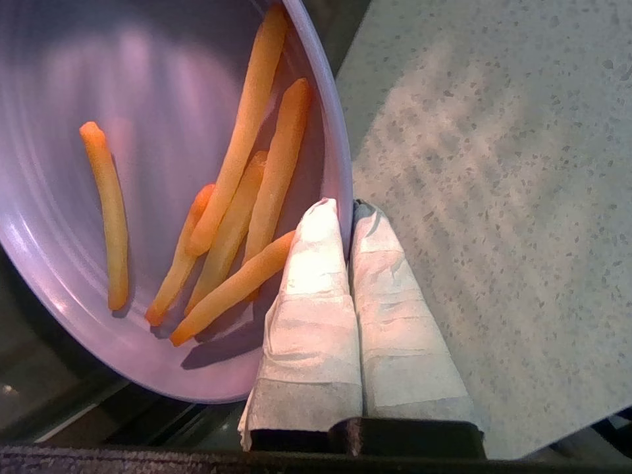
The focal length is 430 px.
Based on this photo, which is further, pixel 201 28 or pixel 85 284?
pixel 85 284

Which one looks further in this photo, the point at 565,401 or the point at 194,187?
the point at 565,401

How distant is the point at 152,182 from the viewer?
189 millimetres

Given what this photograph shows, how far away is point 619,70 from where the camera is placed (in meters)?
0.204

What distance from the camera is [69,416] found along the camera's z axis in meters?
0.273

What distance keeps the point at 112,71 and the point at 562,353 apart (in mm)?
292

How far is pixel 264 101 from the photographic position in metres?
0.137

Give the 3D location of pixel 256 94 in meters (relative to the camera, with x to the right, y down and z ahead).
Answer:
(-0.019, -0.046, 0.135)

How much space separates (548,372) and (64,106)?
314 mm

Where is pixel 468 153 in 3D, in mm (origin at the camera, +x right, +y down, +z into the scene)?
(90, -50, 255)

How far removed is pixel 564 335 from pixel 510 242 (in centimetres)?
6.6

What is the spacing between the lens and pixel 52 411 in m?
0.273

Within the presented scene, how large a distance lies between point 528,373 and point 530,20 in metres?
0.212

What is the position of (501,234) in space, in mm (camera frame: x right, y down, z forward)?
(112, -1, 261)

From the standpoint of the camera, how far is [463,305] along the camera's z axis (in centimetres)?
29.1

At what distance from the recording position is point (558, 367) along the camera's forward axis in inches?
10.60

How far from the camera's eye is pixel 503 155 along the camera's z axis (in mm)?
245

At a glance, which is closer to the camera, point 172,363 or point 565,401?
point 172,363

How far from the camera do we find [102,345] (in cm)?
20.0

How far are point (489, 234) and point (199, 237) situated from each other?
0.185 meters

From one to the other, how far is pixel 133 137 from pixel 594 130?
0.735ft
